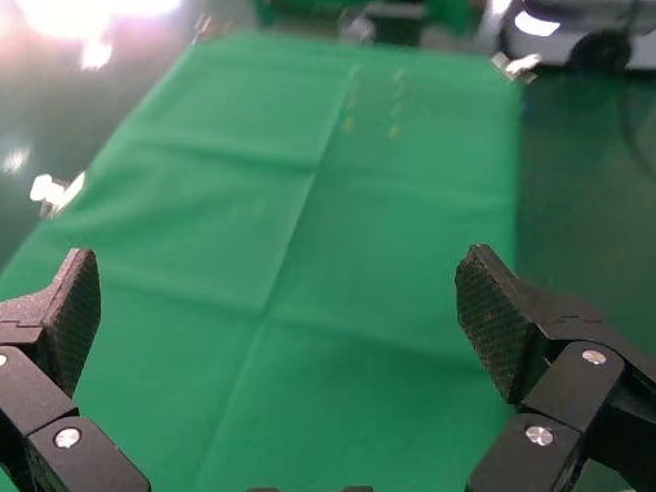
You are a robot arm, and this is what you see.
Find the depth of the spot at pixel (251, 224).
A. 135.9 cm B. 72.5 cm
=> B
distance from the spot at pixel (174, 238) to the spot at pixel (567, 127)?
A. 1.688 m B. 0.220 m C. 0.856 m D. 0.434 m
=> A
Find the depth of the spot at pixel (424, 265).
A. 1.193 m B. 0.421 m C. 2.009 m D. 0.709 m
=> D
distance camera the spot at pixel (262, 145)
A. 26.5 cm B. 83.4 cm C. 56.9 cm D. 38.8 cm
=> B
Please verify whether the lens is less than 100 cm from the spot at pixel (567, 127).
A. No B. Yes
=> A
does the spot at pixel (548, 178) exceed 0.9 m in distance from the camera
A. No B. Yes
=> B
